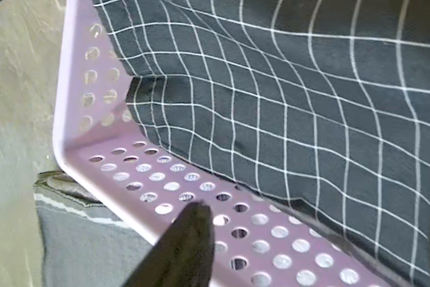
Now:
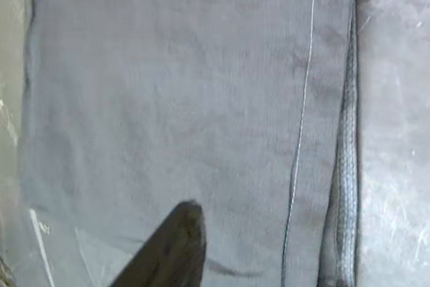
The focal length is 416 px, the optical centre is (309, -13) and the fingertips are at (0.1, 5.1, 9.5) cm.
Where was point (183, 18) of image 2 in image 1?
[137, 255]
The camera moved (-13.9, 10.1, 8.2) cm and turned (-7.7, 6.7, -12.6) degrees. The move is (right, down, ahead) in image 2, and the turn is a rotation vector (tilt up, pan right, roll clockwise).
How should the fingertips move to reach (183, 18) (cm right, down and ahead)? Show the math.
Same point in image 1: (137, 255)
Lens distortion: small
With the camera's turn undone = (137, 255) rotated by (7.7, -6.7, 12.6) degrees = (42, 148)
Disparity in x = 42 - 183 = -141 px
Pixels from centre = 42 - 309 = -267 px
Depth = (focal length * move right - pixels from centre * move ahead) / disparity = (416 * (-13.9) - (-267) * 8.2) / (-141) = (-5782.4 - (-2189.4)) / (-141) = -3593 / (-141) = 25.5 cm
Right of the camera = (x - centre x) * depth / focal length = (183 - 309) * 25.5 / 416 = -7.7 cm
Down from the camera = (y - centre y) * depth / focal length = (18 - (-13)) * 25.5 / 416 = 1.9 cm
From the fingertips = (right, down, depth) - fingertips = (-7.7, 1.9, 25.5) - (0.1, 5.1, 9.5) = (-7.8, -3.2, 16.0) cm
Would closing now pinch that exact spot? no
